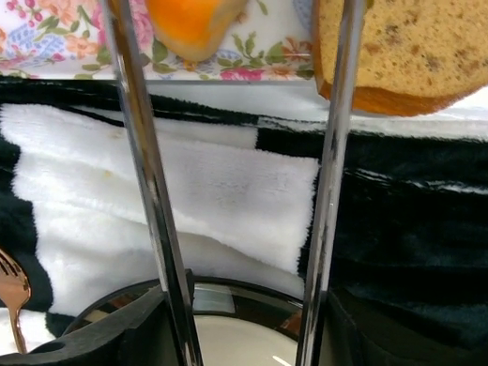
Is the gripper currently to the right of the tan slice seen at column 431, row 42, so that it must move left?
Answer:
no
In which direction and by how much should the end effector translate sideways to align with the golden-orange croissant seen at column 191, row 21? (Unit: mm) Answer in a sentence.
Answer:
Centering the tool tip on the golden-orange croissant seen at column 191, row 21 calls for a sideways translation of 23 mm left.
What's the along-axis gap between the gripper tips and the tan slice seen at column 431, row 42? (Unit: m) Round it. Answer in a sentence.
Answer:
Measured along the approach axis, the fingertips are short of the tan slice seen at column 431, row 42 by 0.06 m.
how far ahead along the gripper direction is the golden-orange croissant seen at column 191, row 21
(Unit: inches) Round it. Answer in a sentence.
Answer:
The gripper's remaining advance to be level with the golden-orange croissant seen at column 191, row 21 is 3 in.
